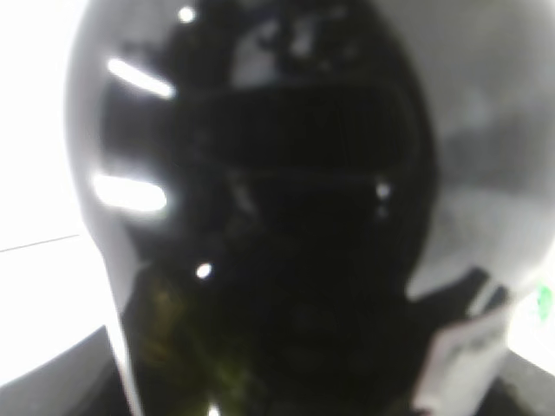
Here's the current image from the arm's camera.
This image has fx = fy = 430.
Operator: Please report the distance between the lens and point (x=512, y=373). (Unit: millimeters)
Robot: approximately 74 millimeters
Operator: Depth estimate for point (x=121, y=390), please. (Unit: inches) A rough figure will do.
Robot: approximately 3 inches
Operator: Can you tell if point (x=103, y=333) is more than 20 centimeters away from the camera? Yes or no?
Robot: no
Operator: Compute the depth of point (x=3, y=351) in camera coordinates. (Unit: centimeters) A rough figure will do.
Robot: approximately 40 centimeters
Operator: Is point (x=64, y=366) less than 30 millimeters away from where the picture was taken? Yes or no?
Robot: no
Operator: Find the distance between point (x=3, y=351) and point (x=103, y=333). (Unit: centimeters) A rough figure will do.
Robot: approximately 40 centimeters
